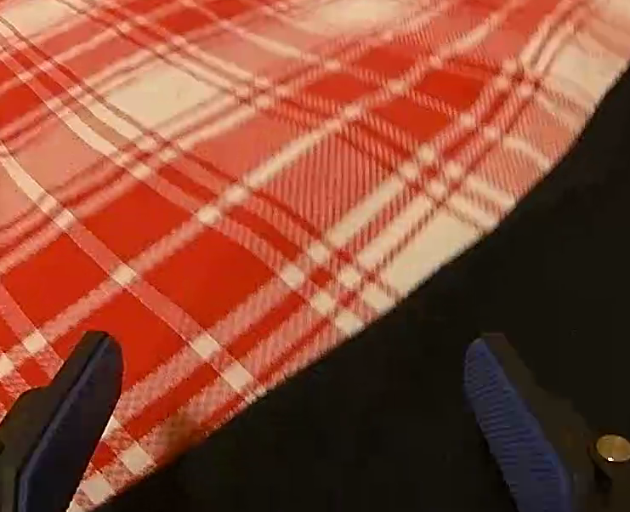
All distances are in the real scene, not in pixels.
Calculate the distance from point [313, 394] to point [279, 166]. 10.6 centimetres
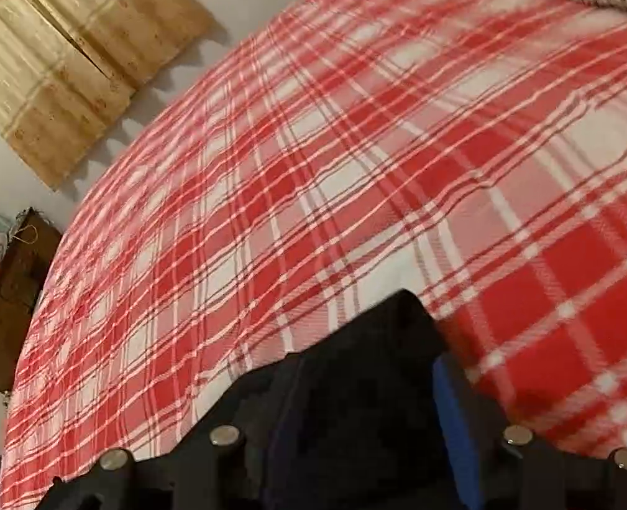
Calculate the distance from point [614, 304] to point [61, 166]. 279.8 centimetres
